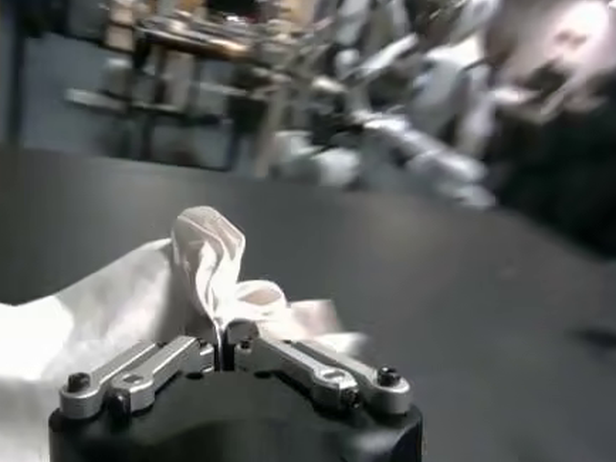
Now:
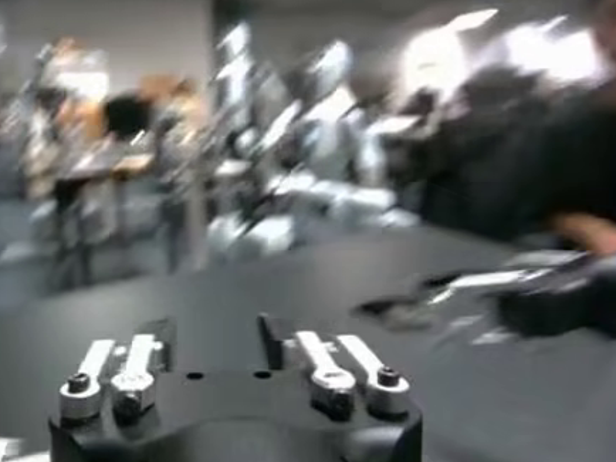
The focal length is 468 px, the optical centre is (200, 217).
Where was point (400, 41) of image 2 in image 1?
[551, 2]
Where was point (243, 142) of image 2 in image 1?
[343, 60]
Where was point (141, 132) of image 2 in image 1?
[236, 14]
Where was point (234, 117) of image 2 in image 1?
[345, 29]
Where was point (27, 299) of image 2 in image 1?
[83, 146]
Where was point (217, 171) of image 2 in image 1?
[315, 83]
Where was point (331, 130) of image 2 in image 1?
[448, 79]
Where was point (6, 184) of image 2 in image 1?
[86, 22]
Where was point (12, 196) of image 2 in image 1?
[90, 38]
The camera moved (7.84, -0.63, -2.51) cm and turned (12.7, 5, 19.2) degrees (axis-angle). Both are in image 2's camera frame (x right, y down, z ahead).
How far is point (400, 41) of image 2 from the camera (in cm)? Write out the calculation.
Match in image 1: (551, 2)
Lens distortion: small
With the camera's turn undone = (551, 2) rotated by (-12.7, -5, -19.2) degrees = (404, 43)
Parallax in x = 404 - 400 = 4 px, too small to triangulate
Depth by eye ~ 695.9 cm
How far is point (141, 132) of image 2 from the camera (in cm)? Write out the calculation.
Match in image 1: (236, 14)
Lens distortion: small
With the camera's turn undone = (236, 14) rotated by (-12.7, -5, -19.2) degrees = (147, 132)
Parallax in x = 147 - 141 = 6 px, too small to triangulate
Depth by eye ~ 408.5 cm
